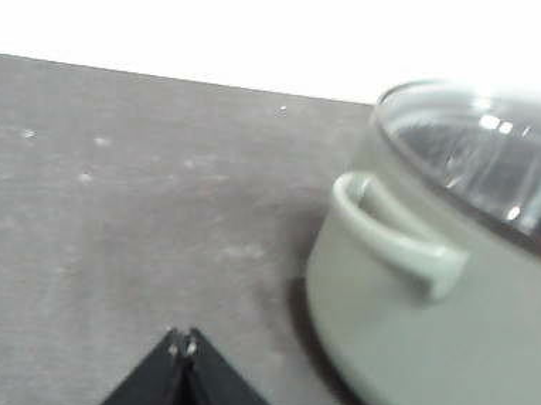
Robot, is the pot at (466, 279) under 140 millimeters from your finger tips? (Y/N) N
does the lid fall within 600 millimeters of gripper tips
(Y/N) Y
